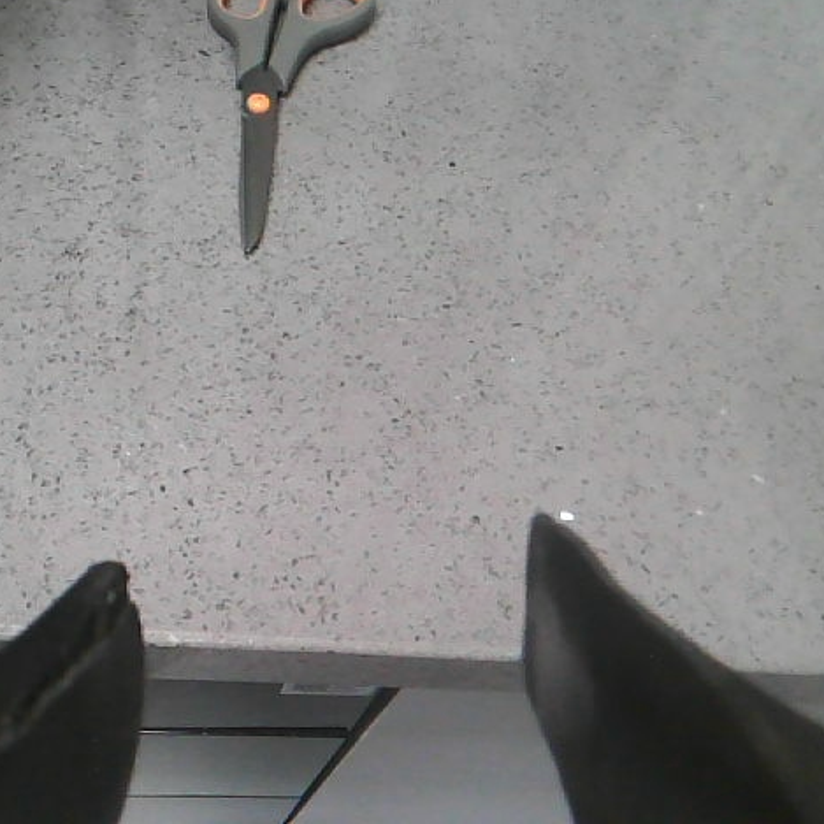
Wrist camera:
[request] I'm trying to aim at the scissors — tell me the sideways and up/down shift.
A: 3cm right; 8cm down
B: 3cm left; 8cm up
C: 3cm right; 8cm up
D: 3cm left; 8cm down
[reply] B
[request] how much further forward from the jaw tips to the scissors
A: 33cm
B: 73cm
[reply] A
